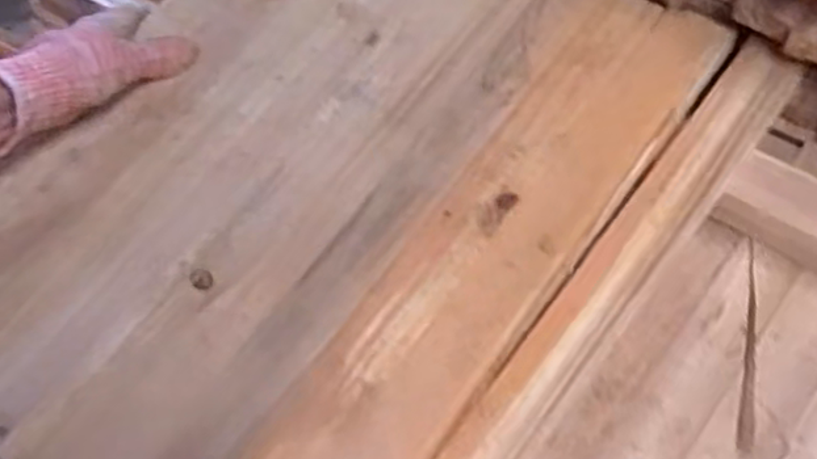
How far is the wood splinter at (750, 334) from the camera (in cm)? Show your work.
Edges: (748, 238), (744, 456)
Actual size ~ 14.0 cm
Apparent size = sqrt((748 - 744)**2 + (456 - 238)**2) = 218 px
Focal length ~ 840 px
Distance from the camera = focal length * actual size / apparent size = 840 * 14.0 / 218 = 53.9 cm
